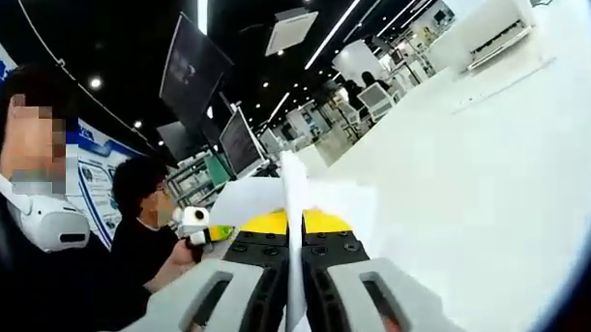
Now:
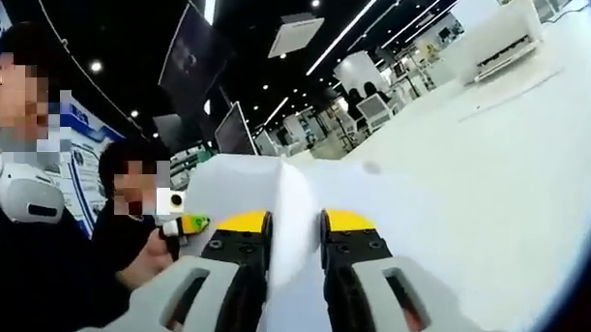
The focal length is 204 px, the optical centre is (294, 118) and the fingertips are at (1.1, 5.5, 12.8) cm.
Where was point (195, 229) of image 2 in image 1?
[222, 237]
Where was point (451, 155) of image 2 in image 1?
[444, 150]
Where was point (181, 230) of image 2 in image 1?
[208, 239]
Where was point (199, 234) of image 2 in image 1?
[225, 240]
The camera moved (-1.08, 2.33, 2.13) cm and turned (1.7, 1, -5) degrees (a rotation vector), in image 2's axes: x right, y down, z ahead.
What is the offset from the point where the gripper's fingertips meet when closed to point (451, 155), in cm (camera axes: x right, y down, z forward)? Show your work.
Same point in image 1: (444, 150)
Lens distortion: too large to triangulate
Estimated depth ≈ 24.1 cm
Right of the camera ≈ 23.9 cm
Down from the camera ≈ 5.6 cm
From the fingertips = (right, down, depth) − fingertips = (23.9, 5.6, 24.1) − (1.1, 5.5, 12.8) = (22.8, 0.1, 11.3) cm
Between the fingers? no
